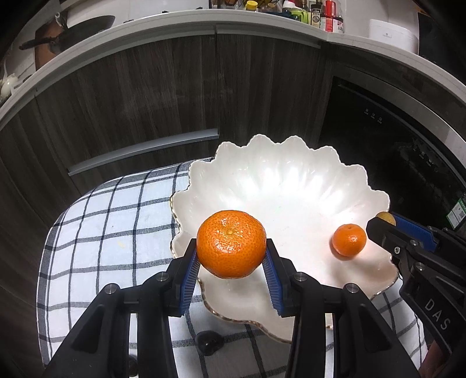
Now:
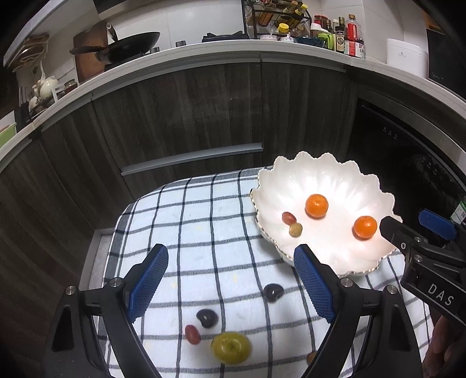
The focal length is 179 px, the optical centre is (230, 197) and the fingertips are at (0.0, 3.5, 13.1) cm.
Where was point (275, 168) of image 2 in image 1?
[218, 158]
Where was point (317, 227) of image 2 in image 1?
[279, 238]
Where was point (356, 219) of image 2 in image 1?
[335, 230]
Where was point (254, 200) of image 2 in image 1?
[172, 207]
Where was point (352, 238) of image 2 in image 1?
[330, 255]
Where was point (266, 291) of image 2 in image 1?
[198, 340]
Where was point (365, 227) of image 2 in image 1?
[349, 242]
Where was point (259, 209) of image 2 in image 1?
[183, 219]
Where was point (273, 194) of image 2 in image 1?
[214, 195]
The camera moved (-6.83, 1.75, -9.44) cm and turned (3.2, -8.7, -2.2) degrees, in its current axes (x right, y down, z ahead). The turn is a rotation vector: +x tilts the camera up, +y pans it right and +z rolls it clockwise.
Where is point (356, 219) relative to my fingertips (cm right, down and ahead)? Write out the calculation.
Same point in image 1: (335, 230)
Lens distortion: noticeable, but triangulation still works here
Without the rotation = (335, 230) rotated by (-3.2, 8.7, 2.2) degrees = (375, 250)
Shift in y = 250 - 219 = 31 px
Pixels from centre = 250 - 197 = 53 px
Depth = (focal length × move down - pixels from centre × move ahead) / shift = (179 × 1.75 - 53 × (-9.44)) / 31 = (313.25 - (-500.32)) / 31 = 813.57 / 31 = 26.2 cm
Right of the camera ≈ 22.4 cm
Down from the camera ≈ 3.9 cm
From the fingertips = (right, down, depth) - fingertips = (22.4, 3.9, 26.2) - (0.0, 3.5, 13.1) = (22.4, 0.4, 13.1) cm
Between the fingers? no
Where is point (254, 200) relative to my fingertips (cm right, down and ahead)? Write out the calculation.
Same point in image 1: (172, 207)
Lens distortion: small
Without the rotation = (172, 207) rotated by (-3.2, 8.7, 2.2) degrees = (200, 215)
Shift in x = 200 - 254 = -54 px
Pixels from centre = 200 - 230 = -30 px
Depth = (focal length × move right - pixels from centre × move ahead) / shift = (179 × (-6.83) - (-30) × (-9.44)) / (-54) = (-1222.57 - 283.2) / (-54) = -1505.77 / (-54) = 27.9 cm
Right of the camera = (x - centre x) × depth / focal length = (254 - 230) × 27.9 / 179 = 3.7 cm
Down from the camera = (y - centre y) × depth / focal length = (200 - 197) × 27.9 / 179 = 0.5 cm
From the fingertips = (right, down, depth) - fingertips = (3.7, 0.5, 27.9) - (0.0, 3.5, 13.1) = (3.7, -3.0, 14.8) cm
Between the fingers? no
